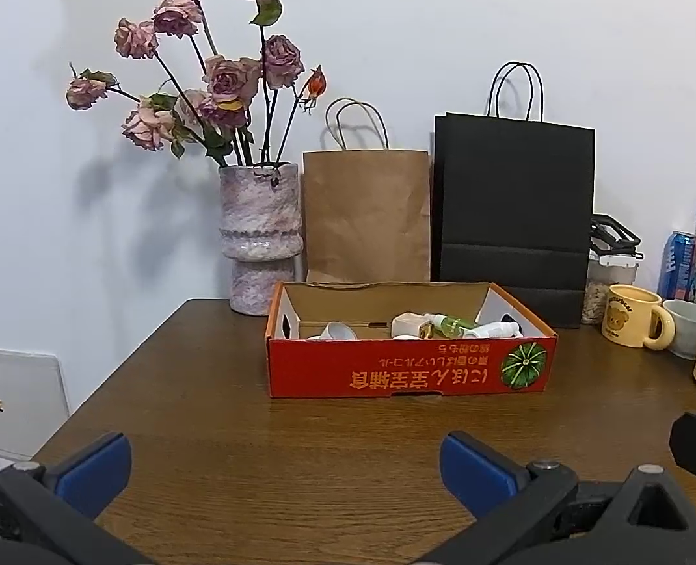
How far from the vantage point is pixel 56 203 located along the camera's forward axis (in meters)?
0.84

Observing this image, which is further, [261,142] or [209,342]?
[261,142]

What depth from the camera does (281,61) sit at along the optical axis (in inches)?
23.13

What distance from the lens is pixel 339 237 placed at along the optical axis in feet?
2.59

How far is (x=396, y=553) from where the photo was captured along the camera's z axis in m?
0.30

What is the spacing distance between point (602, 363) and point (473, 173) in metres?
0.34

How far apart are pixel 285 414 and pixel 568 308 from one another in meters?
0.51

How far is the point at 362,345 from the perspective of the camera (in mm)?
498

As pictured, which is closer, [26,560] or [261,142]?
[26,560]

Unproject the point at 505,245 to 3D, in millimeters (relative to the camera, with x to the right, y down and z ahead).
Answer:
(245, -59, 729)

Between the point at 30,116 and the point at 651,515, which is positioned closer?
the point at 651,515

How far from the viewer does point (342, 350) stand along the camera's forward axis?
49.8 centimetres

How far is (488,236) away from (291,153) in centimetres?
35.6

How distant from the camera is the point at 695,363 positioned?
608 millimetres

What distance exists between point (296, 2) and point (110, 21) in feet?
1.17

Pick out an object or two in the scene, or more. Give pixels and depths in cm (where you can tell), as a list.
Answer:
- white cup (339, 331)
- shallow red cardboard box (410, 370): 51.3 cm
- brown wooden table (290, 468): 39.3 cm
- black paper bag (514, 221): 72.1 cm
- small green bottle (453, 327)
- brown paper bag (365, 218): 77.4 cm

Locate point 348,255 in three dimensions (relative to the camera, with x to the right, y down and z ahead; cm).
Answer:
(0.2, -4.4, 78.9)

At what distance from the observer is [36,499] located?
0.224 feet
